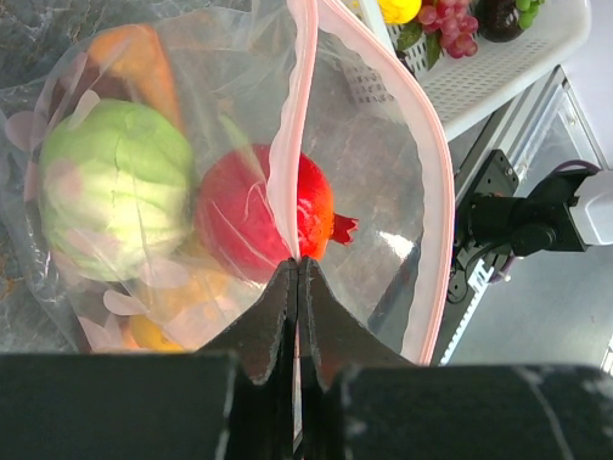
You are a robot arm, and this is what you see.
distance from camera to pixel (x=372, y=144)?
[a] 50.9 centimetres [b] 31.4 centimetres
Answer:
[a] 50.9 centimetres
distance from camera to pixel (x=170, y=390)?
[a] 4.8 centimetres [b] 3.3 centimetres [c] 2.2 centimetres
Answer:
[b] 3.3 centimetres
distance from camera to pixel (x=40, y=122)?
[a] 16.3 centimetres [b] 63.3 centimetres [c] 124.7 centimetres [d] 32.1 centimetres
Answer:
[d] 32.1 centimetres
distance from camera to pixel (x=17, y=261)?
[a] 59.7 centimetres [b] 18.0 centimetres [c] 9.9 centimetres [d] 32.8 centimetres
Answer:
[d] 32.8 centimetres
distance from camera to pixel (x=180, y=295)?
[a] 24.3 centimetres [b] 15.9 centimetres [c] 37.1 centimetres
Answer:
[a] 24.3 centimetres
distance from camera to pixel (x=596, y=200)?
[a] 23.6 centimetres [b] 45.7 centimetres
Answer:
[b] 45.7 centimetres
How far back from the lens is pixel (x=501, y=327)?
[a] 67.3 centimetres [b] 145.8 centimetres [c] 31.1 centimetres
Answer:
[a] 67.3 centimetres
What's the as-the-crow-flies distance from pixel (x=501, y=327) to pixel (x=596, y=200)?
[a] 27.3 centimetres [b] 13.1 centimetres [c] 3.0 centimetres [d] 6.3 centimetres
Answer:
[a] 27.3 centimetres
